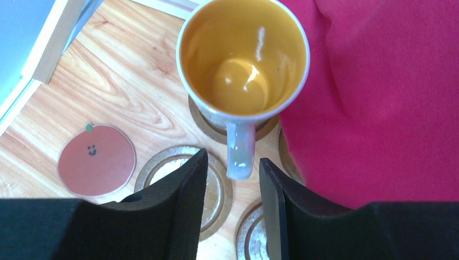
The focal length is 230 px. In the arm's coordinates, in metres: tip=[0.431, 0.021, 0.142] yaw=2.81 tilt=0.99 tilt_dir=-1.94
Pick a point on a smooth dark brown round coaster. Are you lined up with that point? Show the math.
Smooth dark brown round coaster: pixel (169, 159)
Where the gripper would land, going straight down: (231, 161)
Error right in the image ≈ -0.065 m
Error up in the image ≈ 0.000 m
Image right, in the arm's axes = (cos(yaw), sin(yaw)) = (cos(2.81), sin(2.81)) = (-0.946, 0.326)
Image up, in the arm's axes = (-sin(yaw), cos(yaw)) = (-0.326, -0.946)
Move = error right · image right + error up · image up = -0.065 · (-0.946, 0.326) + 0.000 · (-0.326, -0.946) = (0.061, -0.021) m
Target = tip + move = (0.431, 0.021) + (0.061, -0.021) = (0.492, 0.000) m
Length of the move = √(0.061² + (-0.021)²) = 0.065 m
Lined up (within 0.02 m)? 0.065 ≥ 0.02, so no
